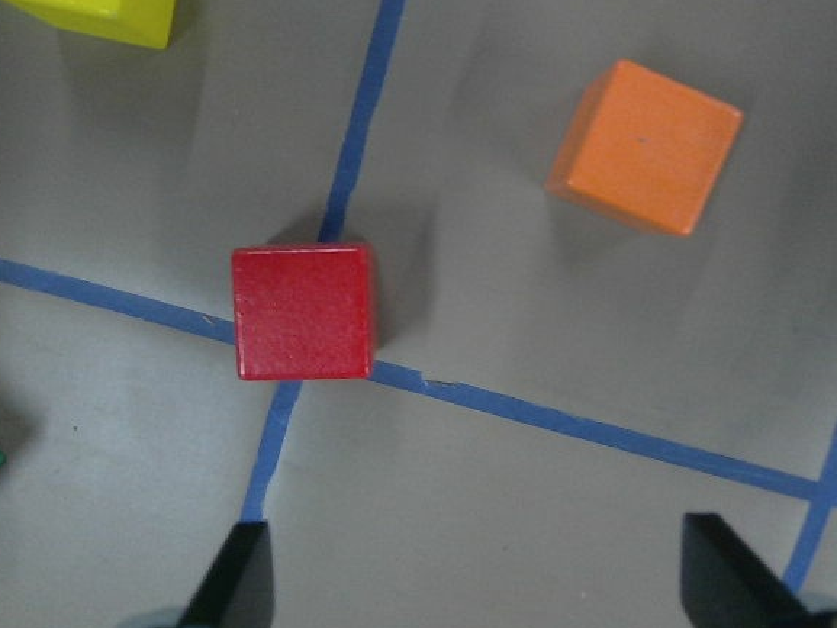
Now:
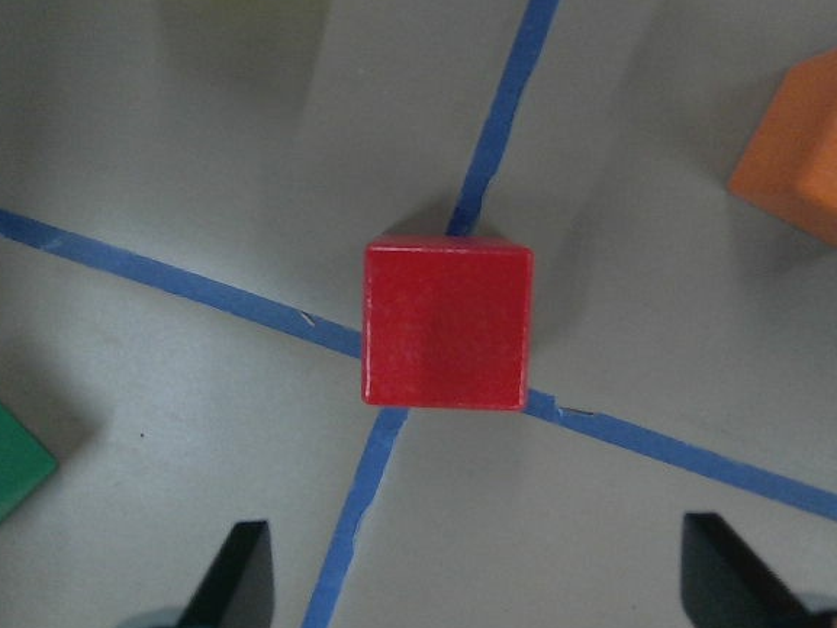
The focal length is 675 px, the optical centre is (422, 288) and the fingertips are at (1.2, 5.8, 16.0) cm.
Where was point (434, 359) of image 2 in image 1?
[294, 340]
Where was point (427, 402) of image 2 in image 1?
[291, 375]
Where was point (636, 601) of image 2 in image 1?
[507, 542]
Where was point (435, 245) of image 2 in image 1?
[288, 247]
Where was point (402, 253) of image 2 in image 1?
[261, 255]
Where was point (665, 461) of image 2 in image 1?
[516, 420]
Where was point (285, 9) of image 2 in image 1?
[170, 65]
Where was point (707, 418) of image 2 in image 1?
[548, 381]
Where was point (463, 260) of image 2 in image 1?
[310, 257]
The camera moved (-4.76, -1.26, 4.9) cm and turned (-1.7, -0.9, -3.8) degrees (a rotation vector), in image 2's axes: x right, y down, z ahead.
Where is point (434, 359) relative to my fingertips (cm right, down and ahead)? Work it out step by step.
Same point in image 1: (294, 340)
Lens distortion: small
With the camera's turn undone = (294, 340) rotated by (1.7, 0.9, 3.8) degrees = (303, 312)
Parallax in x = 303 - 434 = -131 px
Pixels from centre = 303 - 422 = -119 px
Depth = (focal length * move right - pixels from centre * move ahead) / parallax = (675 * (-4.76) - (-119) * 4.9) / (-131) = (-3213 - (-583.1)) / (-131) = -2629.9 / (-131) = 20.1 cm
Right of the camera = (x - centre x) * depth / focal length = (434 - 422) * 20.1 / 675 = 0.4 cm
Down from the camera = (y - centre y) * depth / focal length = (359 - 288) * 20.1 / 675 = 2.1 cm
Offset = (right, down, depth) - fingertips = (0.4, 2.1, 20.1) - (1.2, 5.8, 16.0) = (-0.8, -3.7, 4.1) cm
Is that point where the fingertips would close? no
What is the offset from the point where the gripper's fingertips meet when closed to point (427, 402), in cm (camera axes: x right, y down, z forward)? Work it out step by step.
Same point in image 1: (291, 375)
Lens distortion: small
With the camera's turn undone = (291, 375) rotated by (1.7, 0.9, 3.8) degrees = (298, 346)
Parallax in x = 298 - 427 = -129 px
Pixels from centre = 298 - 422 = -124 px
Depth = (focal length * move right - pixels from centre * move ahead) / parallax = (675 * (-4.76) - (-124) * 4.9) / (-129) = (-3213 - (-607.6)) / (-129) = -2605.4 / (-129) = 20.2 cm
Right of the camera = (x - centre x) * depth / focal length = (427 - 422) * 20.2 / 675 = 0.1 cm
Down from the camera = (y - centre y) * depth / focal length = (402 - 288) * 20.2 / 675 = 3.4 cm
Offset = (right, down, depth) - fingertips = (0.1, 3.4, 20.2) - (1.2, 5.8, 16.0) = (-1.1, -2.4, 4.2) cm
Is that point where the fingertips would close? no
